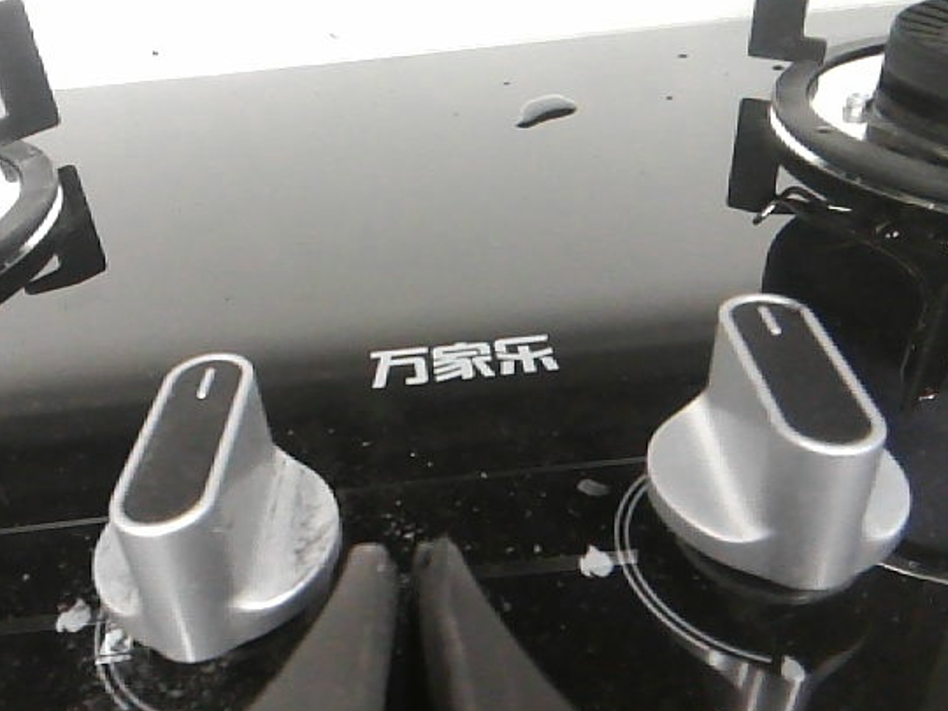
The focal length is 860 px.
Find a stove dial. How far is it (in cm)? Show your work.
Pixel: (775, 474)
Opposite edges: (733, 568), (843, 359)
Size in pixels = sqrt((843 - 733)^2 + (568 - 359)^2) = 236 px
True size ≈ 4.1 cm
Depth = focal length * true size / size in pixels = 860 * 4.1 / 236 = 14.9 cm
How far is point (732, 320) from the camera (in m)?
0.16
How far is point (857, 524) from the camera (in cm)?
14.1
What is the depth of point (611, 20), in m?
0.51
